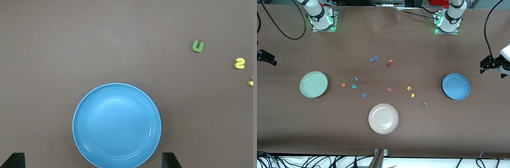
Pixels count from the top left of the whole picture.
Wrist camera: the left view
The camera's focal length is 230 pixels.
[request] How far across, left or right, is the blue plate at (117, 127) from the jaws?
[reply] 2.8 cm right.
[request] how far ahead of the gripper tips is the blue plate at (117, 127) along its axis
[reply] 36.1 cm.
